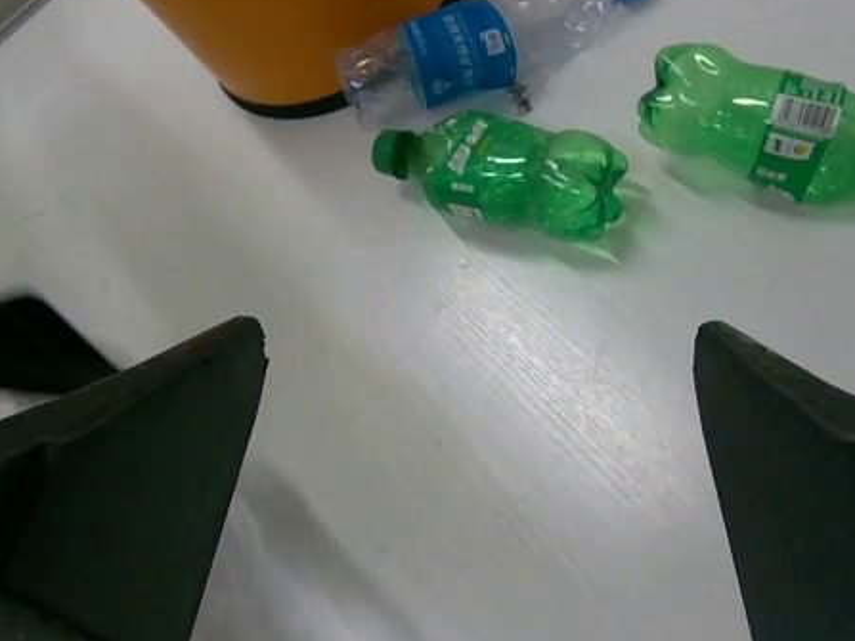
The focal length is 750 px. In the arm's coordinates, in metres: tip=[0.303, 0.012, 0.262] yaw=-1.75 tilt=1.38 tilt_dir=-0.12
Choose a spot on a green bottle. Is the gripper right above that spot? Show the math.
Green bottle: pixel (796, 132)
Spot straight below the gripper: (648, 523)
Error right in the picture ≈ 0.093 m
Error up in the picture ≈ 0.170 m
Picture right, in the arm's axes = (cos(yaw), sin(yaw)) = (cos(-1.75), sin(-1.75)) = (-0.178, -0.984)
Picture up, in the arm's axes = (-sin(yaw), cos(yaw)) = (0.984, -0.178)
Move = error right × picture right + error up × picture up = 0.093 × (-0.178, -0.984) + 0.170 × (0.984, -0.178) = (0.151, -0.122) m
Target = tip + move = (0.303, 0.012) + (0.151, -0.122) = (0.454, -0.110) m
Distance to move = √(0.151² + (-0.122)²) = 0.194 m
Lined up (within 0.02 m)? 0.194 ≥ 0.02, so no
